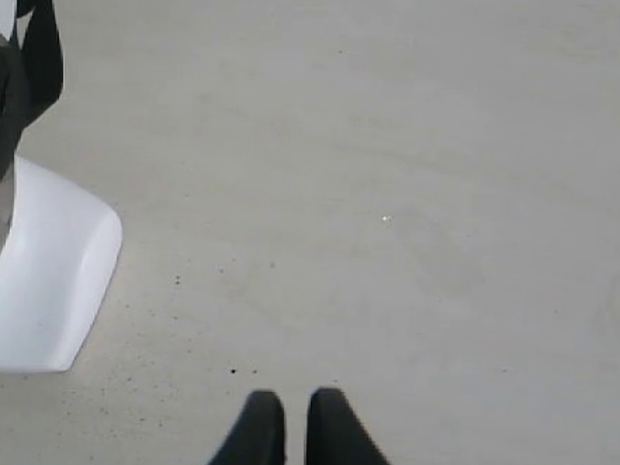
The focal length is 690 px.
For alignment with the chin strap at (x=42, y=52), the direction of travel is left.
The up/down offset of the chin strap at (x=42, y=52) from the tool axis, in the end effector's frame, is 49 mm up.
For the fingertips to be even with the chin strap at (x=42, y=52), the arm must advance 192 mm.
